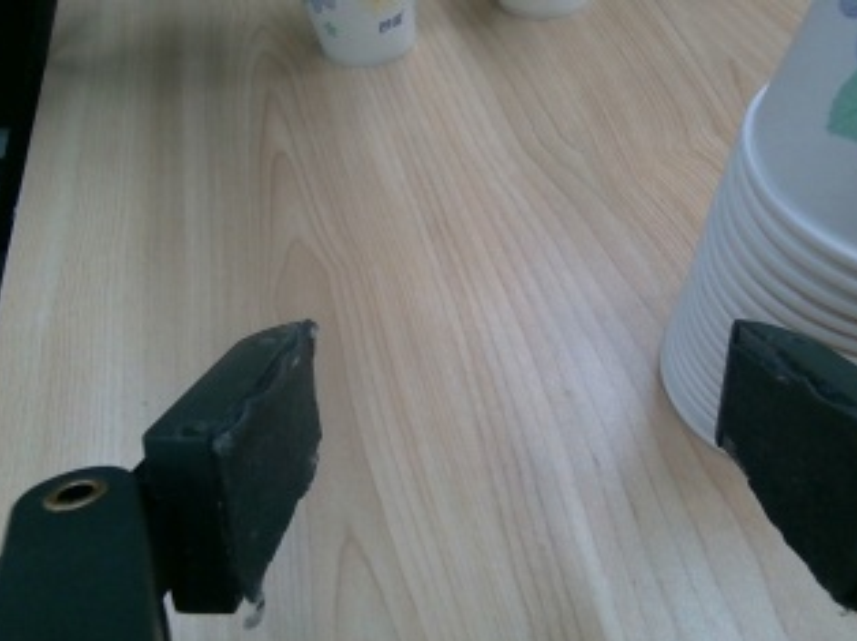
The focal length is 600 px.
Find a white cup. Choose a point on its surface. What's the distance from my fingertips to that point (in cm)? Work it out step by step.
Where the fingertips would meet: pixel (517, 361), depth ≈ 11.2 cm
White cup: pixel (364, 28), depth ≈ 30.1 cm
Ahead = object depth - fingertip depth = 30.1 - 11.2 = 18.9 cm
Right of the fingertips ≈ -6.3 cm
Down from the fingertips ≈ -15.9 cm
Straight-line distance = sqrt(ahead^2 + right^2 + down^2) = sqrt(18.9^2 + (-6.3)^2 + (-15.9)^2) = 25.5 cm
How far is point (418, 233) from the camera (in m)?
0.246
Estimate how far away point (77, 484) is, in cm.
6.6
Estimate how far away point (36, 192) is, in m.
0.282
